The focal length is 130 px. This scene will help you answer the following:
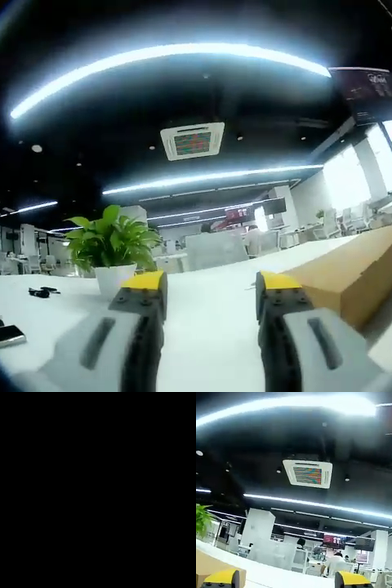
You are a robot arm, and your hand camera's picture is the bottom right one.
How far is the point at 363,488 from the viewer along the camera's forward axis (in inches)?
118.81

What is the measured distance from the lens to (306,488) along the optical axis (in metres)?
3.537

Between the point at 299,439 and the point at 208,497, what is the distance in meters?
4.387

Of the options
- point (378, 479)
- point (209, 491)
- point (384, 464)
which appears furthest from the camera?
point (209, 491)

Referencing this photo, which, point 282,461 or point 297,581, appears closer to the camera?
point 297,581

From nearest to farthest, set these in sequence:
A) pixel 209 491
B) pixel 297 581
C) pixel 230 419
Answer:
pixel 297 581 → pixel 230 419 → pixel 209 491

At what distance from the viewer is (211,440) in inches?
95.63

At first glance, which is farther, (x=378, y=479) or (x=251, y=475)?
(x=251, y=475)

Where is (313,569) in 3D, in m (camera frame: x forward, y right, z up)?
(2.462, 0.453, -1.661)

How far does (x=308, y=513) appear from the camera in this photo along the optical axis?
454.7 cm

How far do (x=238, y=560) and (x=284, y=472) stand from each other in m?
2.540

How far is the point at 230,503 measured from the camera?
4.712 metres

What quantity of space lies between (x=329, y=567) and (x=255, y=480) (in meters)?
2.859

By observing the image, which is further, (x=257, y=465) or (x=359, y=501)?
(x=359, y=501)

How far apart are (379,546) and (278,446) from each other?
502.8cm

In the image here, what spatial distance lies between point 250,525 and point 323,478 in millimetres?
3157

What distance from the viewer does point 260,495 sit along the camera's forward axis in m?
4.230

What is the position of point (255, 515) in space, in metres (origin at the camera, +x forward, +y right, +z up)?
(4.698, -1.392, -0.914)

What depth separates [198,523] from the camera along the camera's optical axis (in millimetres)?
704

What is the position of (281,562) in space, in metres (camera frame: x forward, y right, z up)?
(1.159, -0.116, -0.691)

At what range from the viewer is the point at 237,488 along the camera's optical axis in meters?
4.161

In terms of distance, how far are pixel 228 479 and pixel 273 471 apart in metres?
1.591

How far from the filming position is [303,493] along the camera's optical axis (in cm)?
379.1
